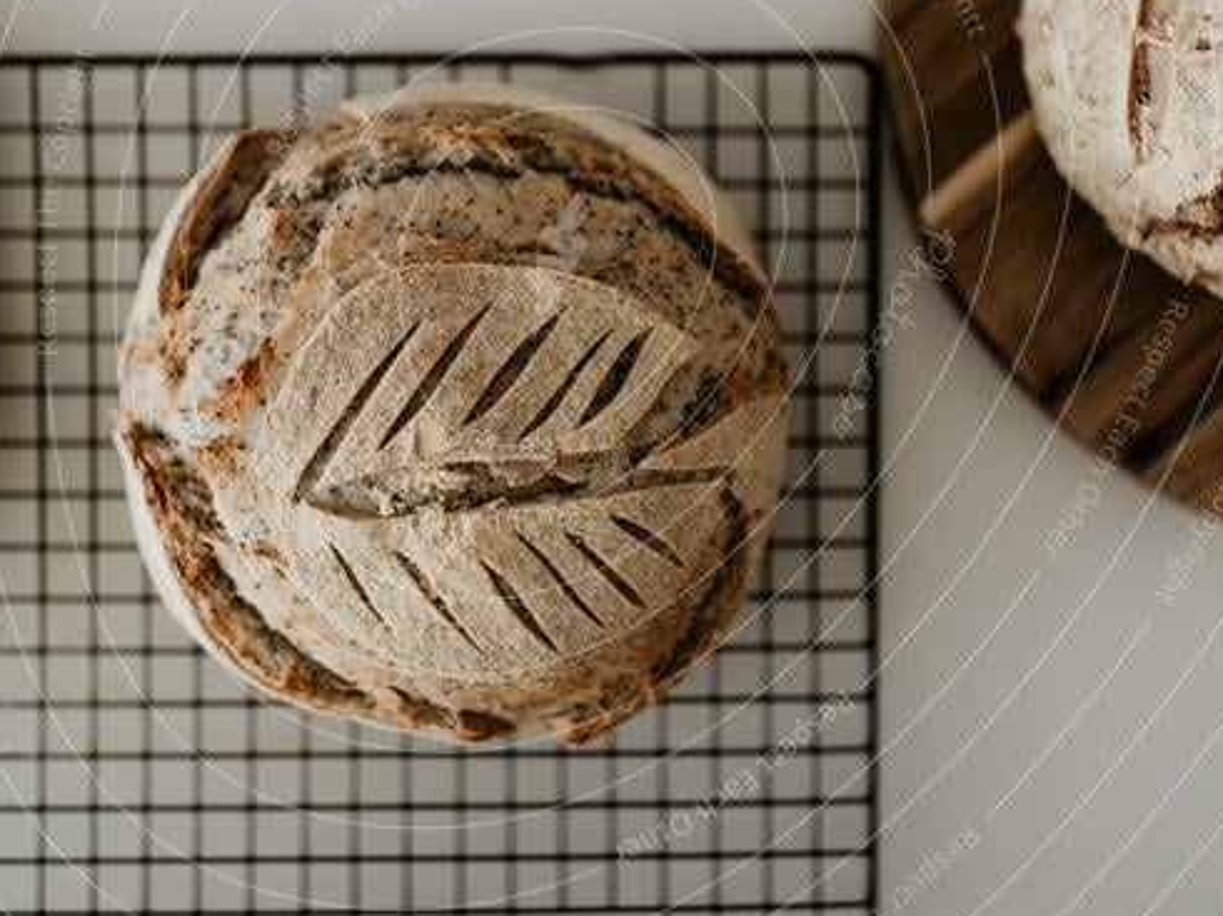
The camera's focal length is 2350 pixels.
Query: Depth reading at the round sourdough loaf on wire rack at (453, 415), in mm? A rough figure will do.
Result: 696 mm
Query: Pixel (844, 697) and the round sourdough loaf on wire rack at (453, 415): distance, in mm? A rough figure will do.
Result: 227 mm
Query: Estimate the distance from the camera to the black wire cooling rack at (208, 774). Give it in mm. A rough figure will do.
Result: 843 mm
